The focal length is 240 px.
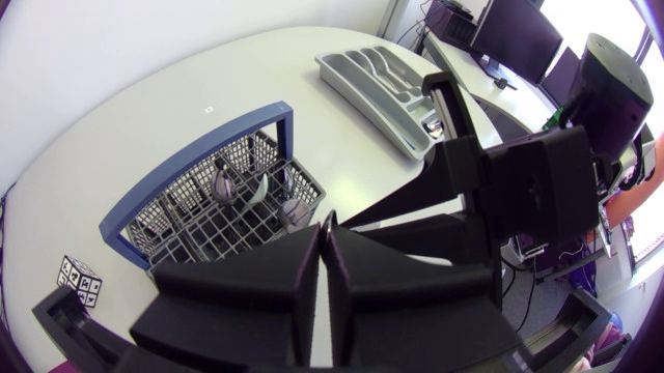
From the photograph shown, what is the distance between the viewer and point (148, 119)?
41.9 centimetres

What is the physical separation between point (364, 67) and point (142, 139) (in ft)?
1.954

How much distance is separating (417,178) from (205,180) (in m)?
0.240

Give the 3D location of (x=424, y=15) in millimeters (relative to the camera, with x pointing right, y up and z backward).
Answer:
(679, 1023, -1204)

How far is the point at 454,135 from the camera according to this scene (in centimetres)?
12.5

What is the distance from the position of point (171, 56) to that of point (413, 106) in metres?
0.693

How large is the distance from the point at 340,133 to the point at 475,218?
0.407 m

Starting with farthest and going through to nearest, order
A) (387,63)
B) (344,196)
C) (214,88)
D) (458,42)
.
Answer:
(458,42)
(387,63)
(214,88)
(344,196)

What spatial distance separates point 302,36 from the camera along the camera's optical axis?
71.5 centimetres

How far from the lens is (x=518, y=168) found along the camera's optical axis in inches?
3.42

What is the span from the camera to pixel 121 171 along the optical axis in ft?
1.122

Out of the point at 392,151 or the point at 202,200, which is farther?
the point at 392,151

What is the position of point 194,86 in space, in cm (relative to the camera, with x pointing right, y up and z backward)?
(-31.7, 20.6, -49.7)

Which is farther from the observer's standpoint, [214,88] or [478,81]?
[478,81]

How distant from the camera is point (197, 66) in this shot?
1.772 ft

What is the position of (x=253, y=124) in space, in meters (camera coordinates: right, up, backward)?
(-0.057, 0.037, -0.188)

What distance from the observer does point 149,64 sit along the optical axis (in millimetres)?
485

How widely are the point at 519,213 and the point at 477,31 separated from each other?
1.203 metres

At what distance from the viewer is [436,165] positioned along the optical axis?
0.364 feet

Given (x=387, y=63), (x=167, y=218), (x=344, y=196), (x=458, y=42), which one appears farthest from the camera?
(x=458, y=42)

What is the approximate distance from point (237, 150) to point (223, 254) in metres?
0.135

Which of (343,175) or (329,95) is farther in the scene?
(329,95)

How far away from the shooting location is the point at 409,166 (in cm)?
48.5
